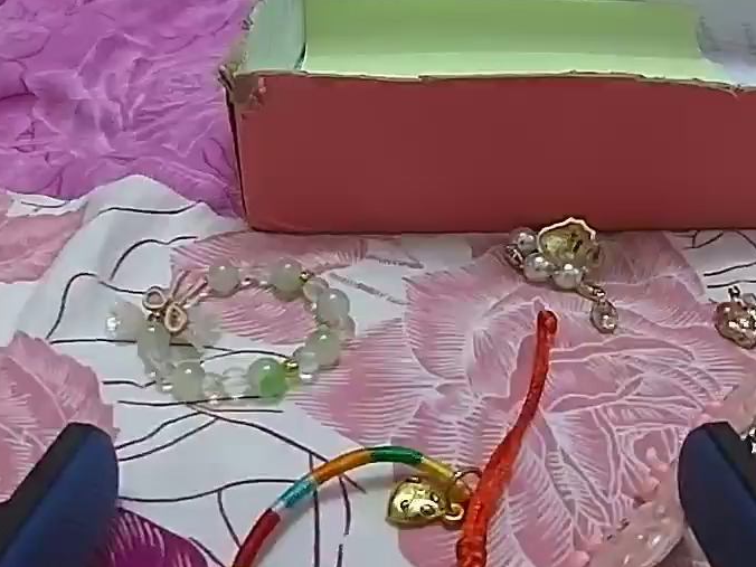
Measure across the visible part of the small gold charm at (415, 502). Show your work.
Actual size ≈ 1.3 cm
Edges: (388, 502), (463, 502)
Size in the image = 463 - 388 = 75 px
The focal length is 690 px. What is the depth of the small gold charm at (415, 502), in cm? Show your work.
Distance = focal length · actual size / size in the image = 690 · 1.3 / 75 = 12.0 cm
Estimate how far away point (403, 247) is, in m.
0.180
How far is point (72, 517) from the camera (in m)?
0.087
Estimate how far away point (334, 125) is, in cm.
16.3
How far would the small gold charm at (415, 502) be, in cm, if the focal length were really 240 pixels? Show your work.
Distance = focal length · actual size / size in the image = 240 · 1.3 / 75 = 4.2 cm
